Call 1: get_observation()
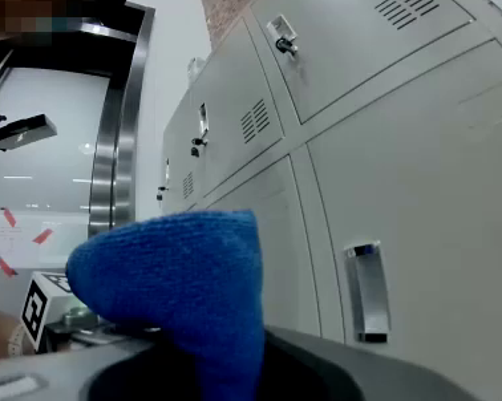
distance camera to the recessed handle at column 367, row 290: 7.4 inches.
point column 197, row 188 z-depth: 20.3 inches.
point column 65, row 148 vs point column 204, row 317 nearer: Point column 204, row 317.
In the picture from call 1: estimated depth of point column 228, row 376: 2.3 inches.
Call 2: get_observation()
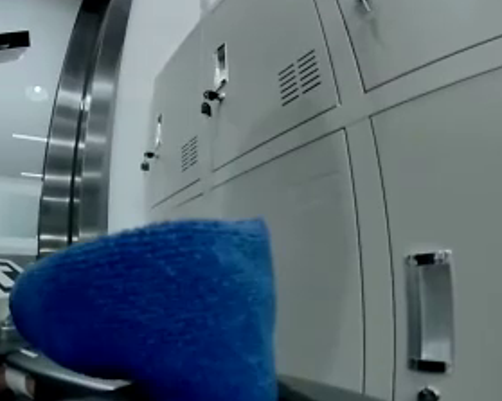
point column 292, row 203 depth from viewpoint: 13.5 inches.
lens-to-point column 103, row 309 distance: 2.2 inches.
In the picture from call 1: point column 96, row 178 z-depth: 30.9 inches.
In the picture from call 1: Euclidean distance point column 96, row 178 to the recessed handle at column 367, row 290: 41.6 inches.
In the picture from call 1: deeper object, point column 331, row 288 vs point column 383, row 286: Point column 331, row 288.
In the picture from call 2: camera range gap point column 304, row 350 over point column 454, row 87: 2.7 inches.
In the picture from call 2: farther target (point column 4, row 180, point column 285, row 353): Point column 4, row 180.
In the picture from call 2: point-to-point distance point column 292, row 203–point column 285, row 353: 7.5 inches.
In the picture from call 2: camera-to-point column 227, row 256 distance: 2.4 inches.
